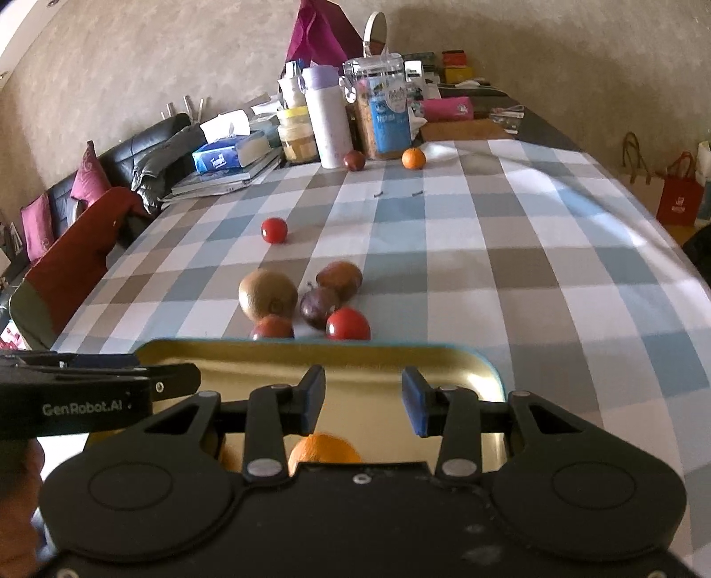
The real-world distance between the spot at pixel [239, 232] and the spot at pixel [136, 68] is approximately 206.8 centimetres.
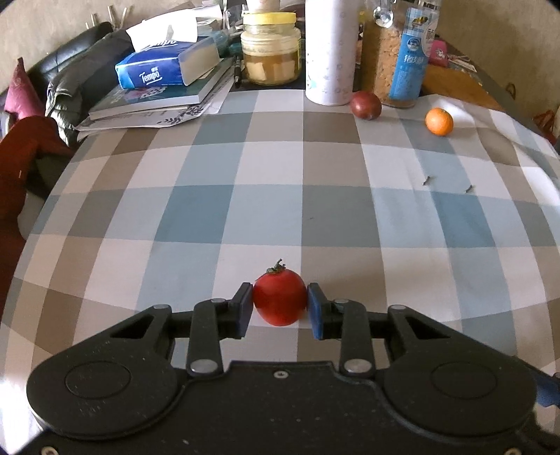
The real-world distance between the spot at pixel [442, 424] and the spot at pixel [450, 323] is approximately 16.3 centimetres.
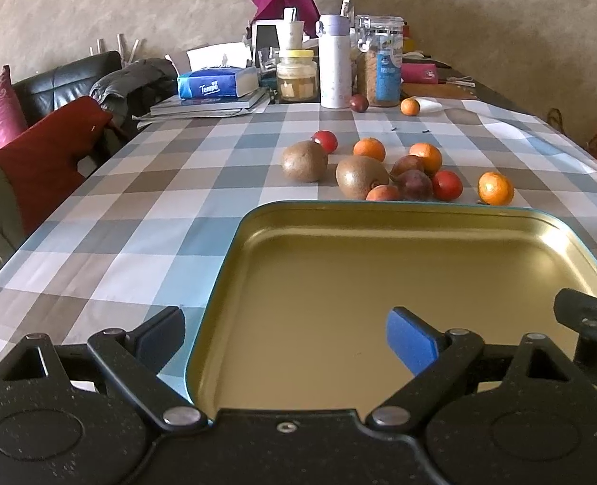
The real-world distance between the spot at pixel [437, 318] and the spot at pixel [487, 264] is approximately 8.6 centimetres.
